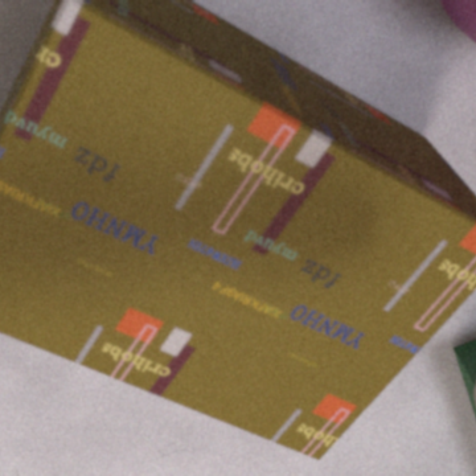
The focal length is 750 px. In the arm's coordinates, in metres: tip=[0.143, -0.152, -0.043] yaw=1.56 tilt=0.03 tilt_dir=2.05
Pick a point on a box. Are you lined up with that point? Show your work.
Box: at (209, 222)
Going straight down, the gripper lands at: (142, 235)
Offset right in the image: about 0.014 m
Offset up in the image: about 0.003 m
Image right, in the arm's axes = (cos(yaw), sin(yaw)) = (cos(1.56), sin(1.56)) = (0.011, 1.000)
Image up, in the arm's axes = (-sin(yaw), cos(yaw)) = (-1.000, 0.011)
Move = offset right * image right + offset up * image up = 0.014 * (0.011, 1.000) + 0.003 * (-1.000, 0.011) = (-0.003, 0.014) m
New position = tip + move = (0.143, -0.152) + (-0.003, 0.014) = (0.140, -0.138) m
Distance to move = sqrt((-0.003)^2 + 0.014^2) = 0.014 m
Lined up (within 0.02 m)? 0.014 < 0.02, so yes
